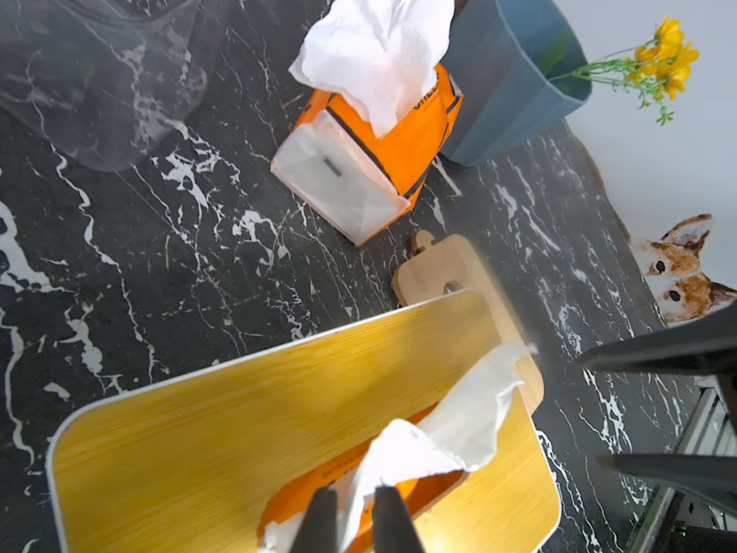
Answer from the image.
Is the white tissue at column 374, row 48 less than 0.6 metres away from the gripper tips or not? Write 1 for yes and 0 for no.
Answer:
1
